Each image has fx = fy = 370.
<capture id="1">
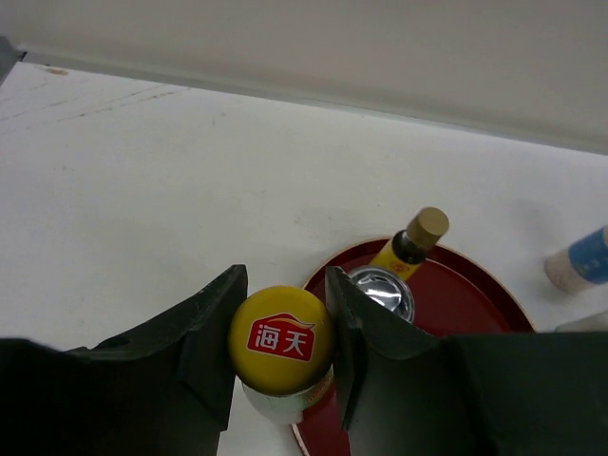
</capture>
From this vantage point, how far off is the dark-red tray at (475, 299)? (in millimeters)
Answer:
455mm
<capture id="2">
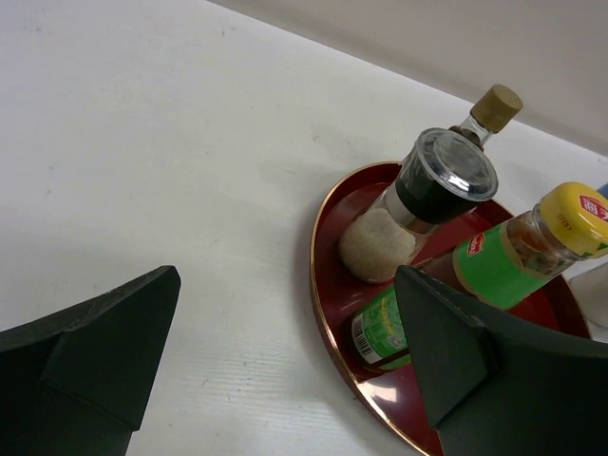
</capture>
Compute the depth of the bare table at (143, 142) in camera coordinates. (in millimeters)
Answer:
334mm
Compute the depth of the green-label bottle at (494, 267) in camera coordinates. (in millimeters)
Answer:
176mm
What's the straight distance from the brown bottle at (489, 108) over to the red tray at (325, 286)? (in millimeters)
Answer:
189mm
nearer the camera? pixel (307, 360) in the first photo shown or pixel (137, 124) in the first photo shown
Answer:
Pixel (307, 360) in the first photo shown
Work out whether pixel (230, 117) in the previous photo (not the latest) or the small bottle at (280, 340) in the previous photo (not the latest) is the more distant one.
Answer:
Pixel (230, 117) in the previous photo (not the latest)
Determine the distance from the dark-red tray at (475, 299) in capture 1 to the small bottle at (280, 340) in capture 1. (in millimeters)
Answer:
419mm
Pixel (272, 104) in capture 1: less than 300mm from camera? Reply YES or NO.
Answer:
NO
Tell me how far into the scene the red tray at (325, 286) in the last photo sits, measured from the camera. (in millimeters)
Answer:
313mm
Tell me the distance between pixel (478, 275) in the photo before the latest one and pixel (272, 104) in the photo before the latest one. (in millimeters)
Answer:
377mm
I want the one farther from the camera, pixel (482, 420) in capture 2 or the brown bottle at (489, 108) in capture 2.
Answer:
The brown bottle at (489, 108) in capture 2
